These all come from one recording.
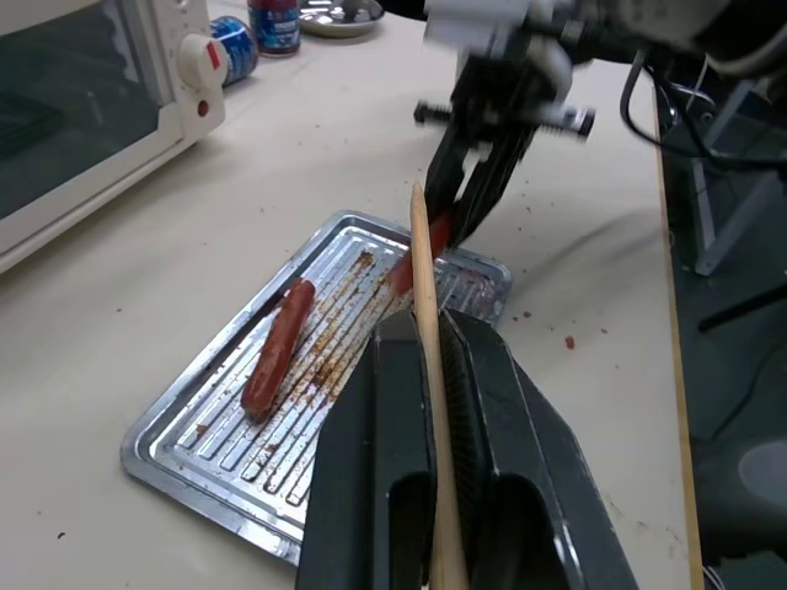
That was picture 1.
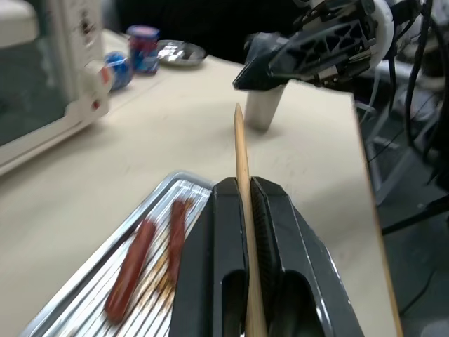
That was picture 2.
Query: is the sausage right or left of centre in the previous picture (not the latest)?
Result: left
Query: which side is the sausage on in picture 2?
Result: left
